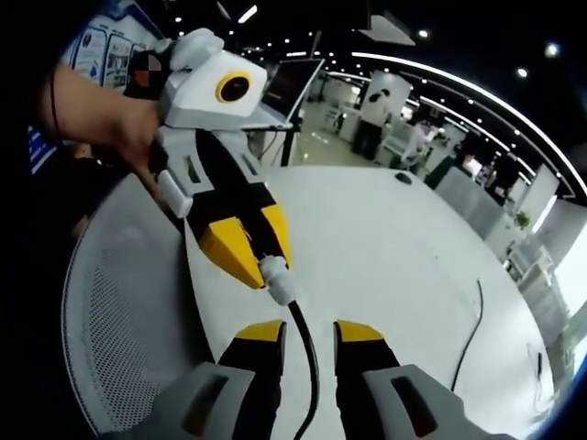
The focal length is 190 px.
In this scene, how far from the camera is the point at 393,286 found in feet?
1.22

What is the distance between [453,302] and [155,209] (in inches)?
27.90

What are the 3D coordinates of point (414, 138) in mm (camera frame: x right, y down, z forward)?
(1706, -1367, 2382)

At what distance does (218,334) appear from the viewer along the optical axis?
0.23m

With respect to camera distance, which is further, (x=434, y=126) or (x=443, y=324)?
(x=434, y=126)

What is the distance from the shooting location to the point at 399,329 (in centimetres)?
29.6

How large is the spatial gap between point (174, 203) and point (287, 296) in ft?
0.31

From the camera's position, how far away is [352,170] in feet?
2.57

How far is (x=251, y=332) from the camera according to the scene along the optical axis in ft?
0.27

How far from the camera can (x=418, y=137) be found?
2.41m

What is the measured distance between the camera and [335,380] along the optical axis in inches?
8.40

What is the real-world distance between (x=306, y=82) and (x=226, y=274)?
0.54 metres

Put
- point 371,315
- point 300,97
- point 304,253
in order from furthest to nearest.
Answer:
point 300,97 → point 304,253 → point 371,315

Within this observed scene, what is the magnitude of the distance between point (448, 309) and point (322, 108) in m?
5.30

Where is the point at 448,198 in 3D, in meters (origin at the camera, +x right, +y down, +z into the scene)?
(0.862, -0.177, 0.904)

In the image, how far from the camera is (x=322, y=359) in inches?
9.32

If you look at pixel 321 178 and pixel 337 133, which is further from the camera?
pixel 337 133
